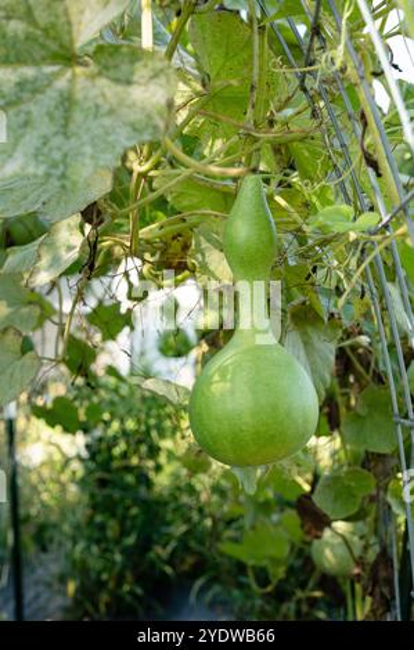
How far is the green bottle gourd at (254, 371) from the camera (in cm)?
54.9
